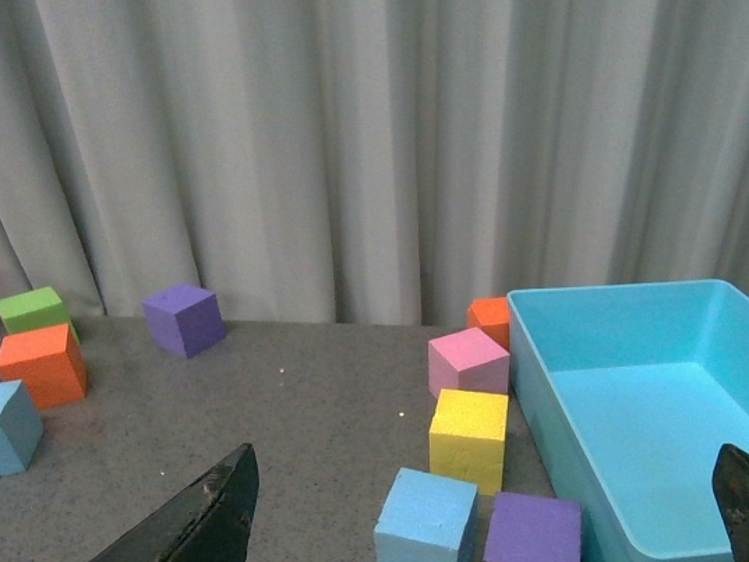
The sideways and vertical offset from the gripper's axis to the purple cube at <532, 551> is 5.5 centimeters to the right and 21.8 centimeters down.
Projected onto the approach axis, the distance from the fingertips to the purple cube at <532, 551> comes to 15.4 centimeters.
